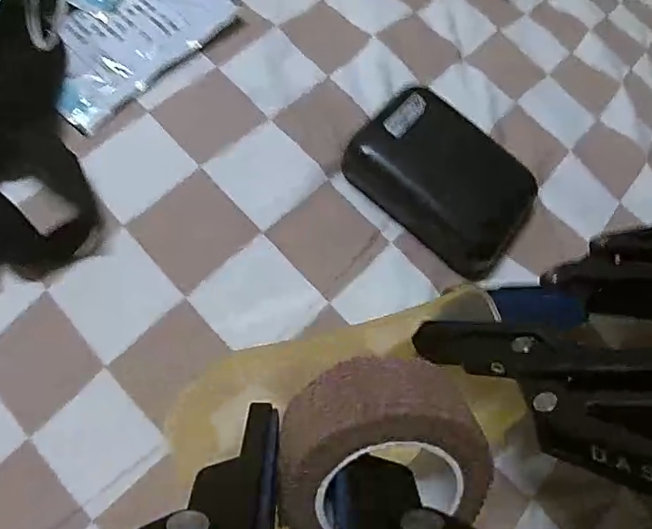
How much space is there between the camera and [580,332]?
0.224 metres

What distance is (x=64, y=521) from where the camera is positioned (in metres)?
0.156

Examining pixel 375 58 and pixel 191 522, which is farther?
pixel 375 58

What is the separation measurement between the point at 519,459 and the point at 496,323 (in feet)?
0.207

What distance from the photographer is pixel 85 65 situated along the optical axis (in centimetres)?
21.9

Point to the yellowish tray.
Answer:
[217,393]

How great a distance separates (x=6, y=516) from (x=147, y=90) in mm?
186

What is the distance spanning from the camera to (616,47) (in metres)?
0.314

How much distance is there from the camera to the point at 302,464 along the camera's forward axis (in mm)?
95

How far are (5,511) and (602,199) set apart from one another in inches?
11.91

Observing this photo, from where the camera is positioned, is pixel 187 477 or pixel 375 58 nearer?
pixel 187 477

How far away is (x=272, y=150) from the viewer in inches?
8.93

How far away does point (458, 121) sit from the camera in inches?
9.14

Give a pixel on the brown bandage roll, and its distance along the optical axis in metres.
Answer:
(381, 439), 0.094 metres

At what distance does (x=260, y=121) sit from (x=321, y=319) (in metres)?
0.091

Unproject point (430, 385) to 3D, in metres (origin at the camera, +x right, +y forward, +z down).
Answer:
(0.021, 0.103, 0.024)

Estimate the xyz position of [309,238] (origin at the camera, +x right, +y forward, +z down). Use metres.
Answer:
(-0.006, 0.216, -0.011)

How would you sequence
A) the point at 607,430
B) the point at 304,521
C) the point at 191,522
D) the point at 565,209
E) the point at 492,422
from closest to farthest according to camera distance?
the point at 191,522 < the point at 304,521 < the point at 607,430 < the point at 492,422 < the point at 565,209

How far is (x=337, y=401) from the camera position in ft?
0.328
